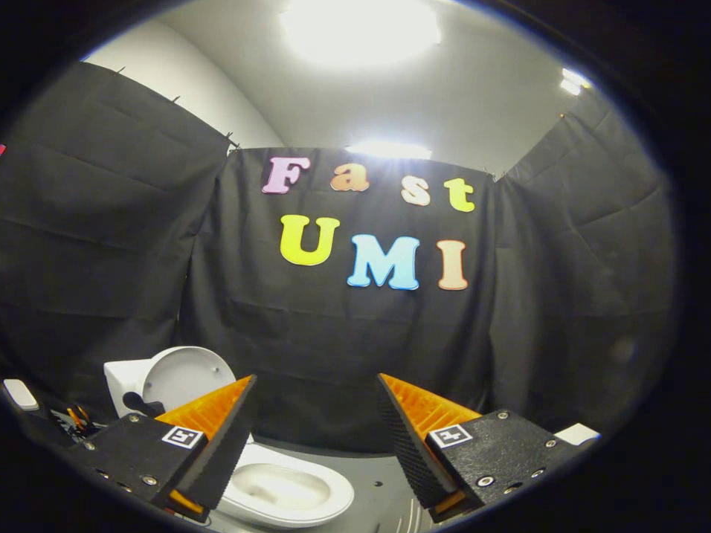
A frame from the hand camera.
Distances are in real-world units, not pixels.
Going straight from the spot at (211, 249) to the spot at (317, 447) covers 1459 millimeters.
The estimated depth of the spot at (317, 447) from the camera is 971 millimeters.
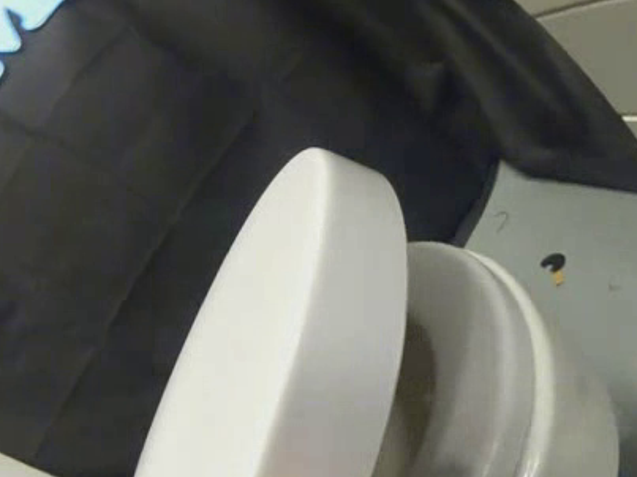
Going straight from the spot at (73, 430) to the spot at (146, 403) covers 201 millimeters.
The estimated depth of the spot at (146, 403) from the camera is 1055 millimeters.
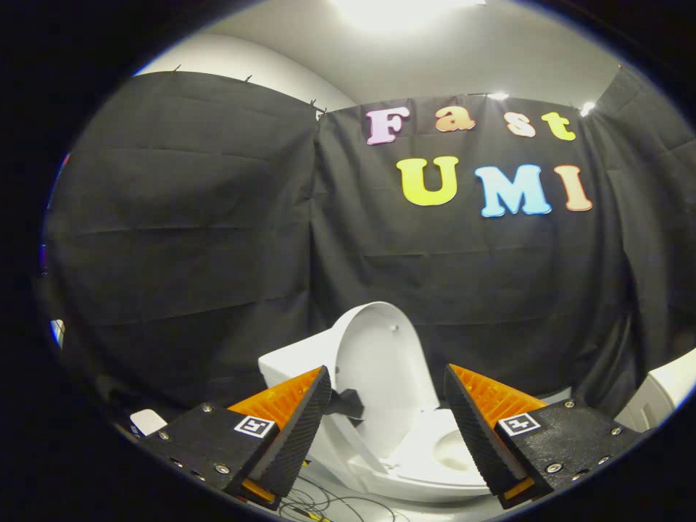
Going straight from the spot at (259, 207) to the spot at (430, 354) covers 1169 millimeters.
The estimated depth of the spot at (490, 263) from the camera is 919 millimeters.
